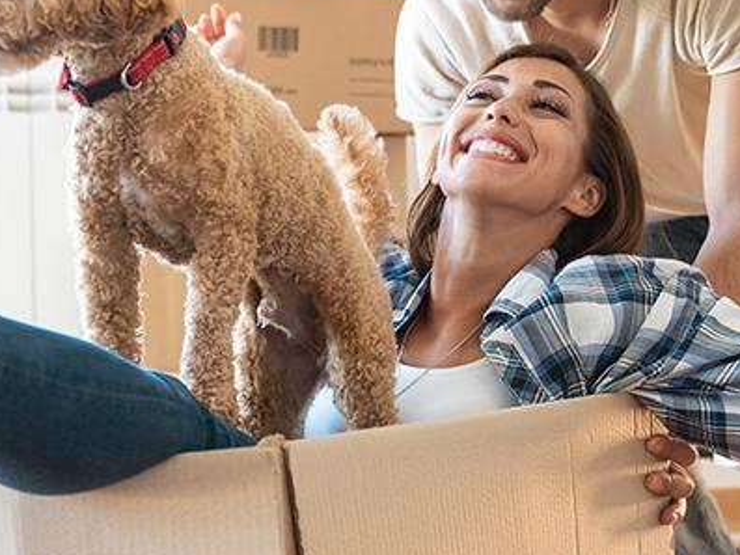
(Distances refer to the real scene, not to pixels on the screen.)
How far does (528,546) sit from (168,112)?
1.41ft

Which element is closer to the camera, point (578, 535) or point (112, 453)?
point (112, 453)

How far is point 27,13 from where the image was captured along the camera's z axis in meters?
1.18

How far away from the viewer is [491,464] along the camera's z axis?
122 cm

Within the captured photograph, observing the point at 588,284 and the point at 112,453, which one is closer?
the point at 112,453

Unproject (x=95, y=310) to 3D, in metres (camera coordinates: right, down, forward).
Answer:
(-0.22, 0.03, 1.33)

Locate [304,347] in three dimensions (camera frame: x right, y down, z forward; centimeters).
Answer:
(-6, 6, 153)

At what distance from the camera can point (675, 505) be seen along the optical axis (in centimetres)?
141

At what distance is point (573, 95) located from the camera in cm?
169

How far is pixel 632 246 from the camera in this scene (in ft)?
5.63

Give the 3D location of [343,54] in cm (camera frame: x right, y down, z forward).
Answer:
(-4, -34, 250)

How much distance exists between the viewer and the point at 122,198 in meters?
1.30

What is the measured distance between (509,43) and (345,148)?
1.29 feet

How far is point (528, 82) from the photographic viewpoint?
1.69 metres

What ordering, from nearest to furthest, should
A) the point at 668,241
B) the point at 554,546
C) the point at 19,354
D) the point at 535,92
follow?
1. the point at 19,354
2. the point at 554,546
3. the point at 535,92
4. the point at 668,241

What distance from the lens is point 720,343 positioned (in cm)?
139

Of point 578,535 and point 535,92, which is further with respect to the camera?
point 535,92

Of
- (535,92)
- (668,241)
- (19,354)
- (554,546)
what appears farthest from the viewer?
(668,241)

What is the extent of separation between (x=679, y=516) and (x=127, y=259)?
0.52 m

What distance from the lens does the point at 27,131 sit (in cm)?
314

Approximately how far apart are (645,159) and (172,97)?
2.99ft

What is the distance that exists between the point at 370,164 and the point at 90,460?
0.66m

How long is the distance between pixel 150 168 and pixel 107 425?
273 millimetres
